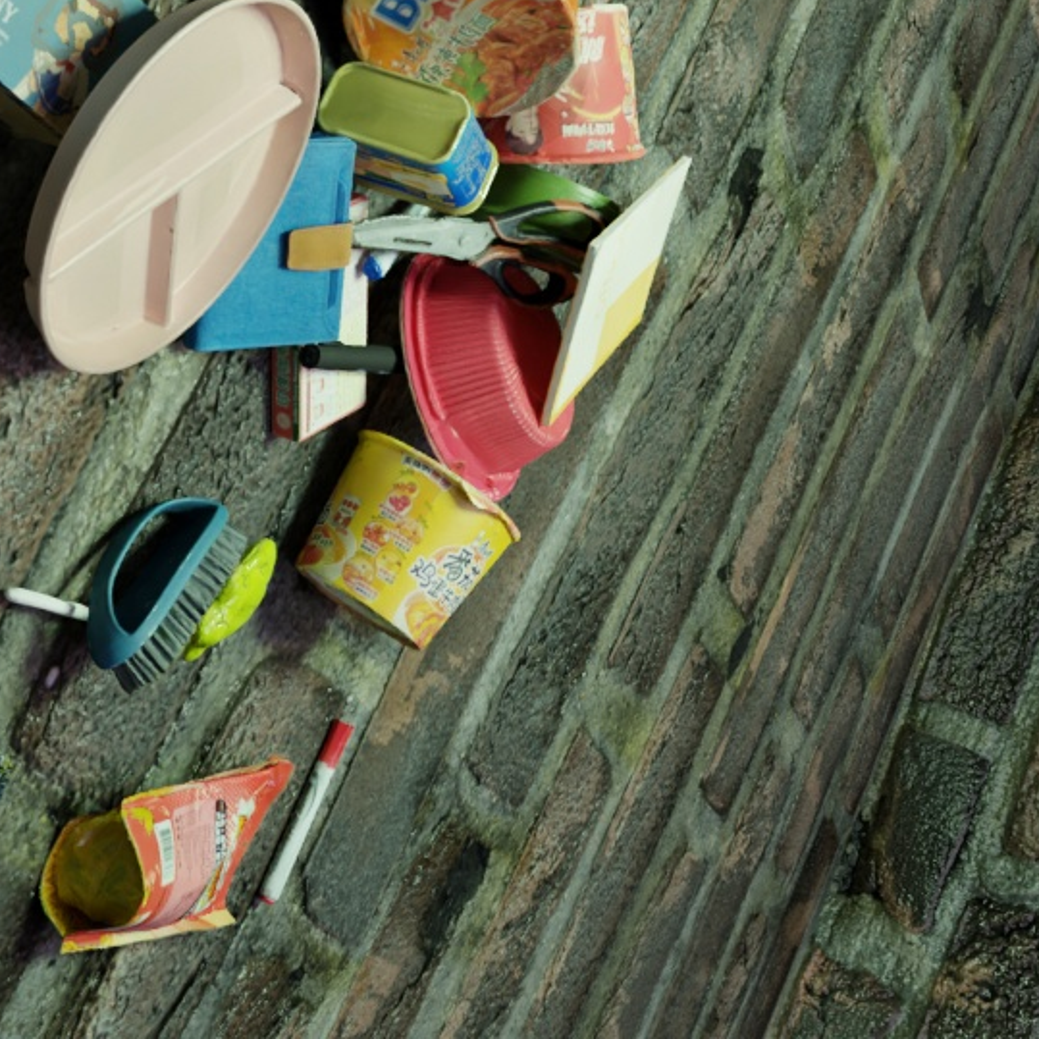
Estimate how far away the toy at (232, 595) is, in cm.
115.8
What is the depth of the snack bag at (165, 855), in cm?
118.3
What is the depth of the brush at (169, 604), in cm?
107.9
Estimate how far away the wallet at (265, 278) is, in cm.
108.8
